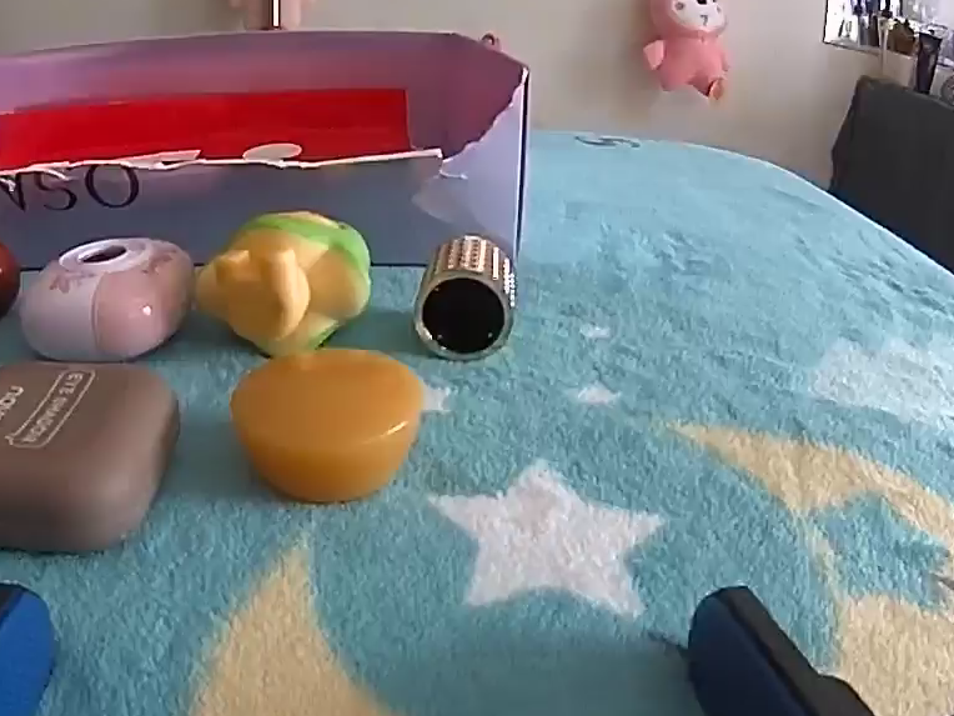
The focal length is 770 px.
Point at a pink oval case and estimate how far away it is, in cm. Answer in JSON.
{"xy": [108, 296], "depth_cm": 18.2}
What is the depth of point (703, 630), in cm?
10.2
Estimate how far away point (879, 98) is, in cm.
115.5
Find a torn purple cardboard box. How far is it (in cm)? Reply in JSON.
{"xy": [470, 185], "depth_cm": 23.7}
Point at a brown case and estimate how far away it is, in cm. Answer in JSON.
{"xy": [50, 452], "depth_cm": 12.5}
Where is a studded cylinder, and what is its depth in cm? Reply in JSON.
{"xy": [470, 296], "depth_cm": 19.3}
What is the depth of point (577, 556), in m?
0.130
